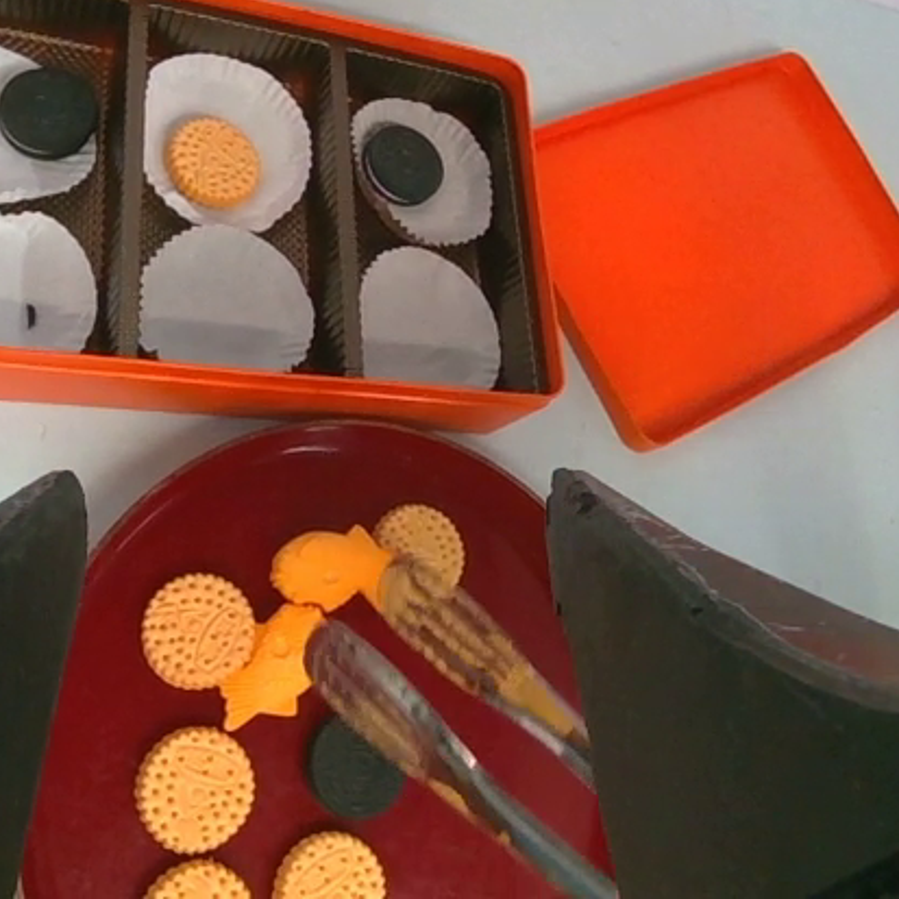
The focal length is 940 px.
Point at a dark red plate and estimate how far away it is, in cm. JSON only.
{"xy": [316, 475], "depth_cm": 45.2}
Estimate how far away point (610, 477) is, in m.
0.524
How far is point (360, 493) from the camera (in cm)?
45.8
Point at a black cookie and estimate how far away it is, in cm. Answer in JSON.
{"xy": [46, 99], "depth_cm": 44.9}
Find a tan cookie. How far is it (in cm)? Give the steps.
Pixel: (194, 784)
Edge pixels: (143, 815), (250, 762)
Span in the image = √((250 − 143)² + (815 − 762)²) = 119 px
Actual span ≈ 4.7 cm
Depth = focal length × actual span / span in the image = 940 × 4.7 / 119 = 37.1 cm
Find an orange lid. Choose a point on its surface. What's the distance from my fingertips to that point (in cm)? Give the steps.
Where the fingertips would meet: pixel (315, 492), depth ≈ 14.9 cm
Orange lid: pixel (725, 236), depth ≈ 62.0 cm
Ahead = object depth − fingertip depth = 62.0 − 14.9 = 47.1 cm
Right of the fingertips ≈ 26.8 cm
Down from the fingertips ≈ -11.4 cm
Straight-line distance = √(ahead² + right² + down²) = √(47.1² + 26.8² + (-11.4)²) = 55.4 cm
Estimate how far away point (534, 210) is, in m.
0.490
